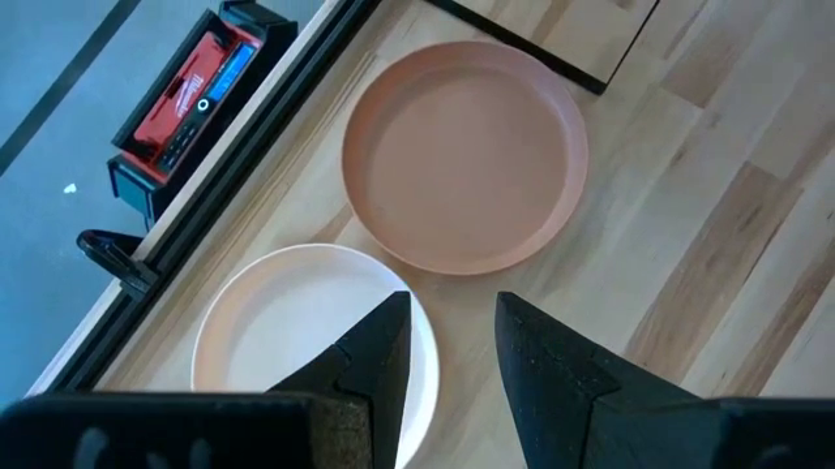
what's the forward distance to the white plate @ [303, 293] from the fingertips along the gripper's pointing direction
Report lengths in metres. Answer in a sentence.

Looking down the gripper's axis, the fingertips are behind the white plate @ [303, 293] by 0.205 m.

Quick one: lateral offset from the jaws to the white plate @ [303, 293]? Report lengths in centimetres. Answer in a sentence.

To be in line with the white plate @ [303, 293], the fingertips should slide 10.4 cm left.

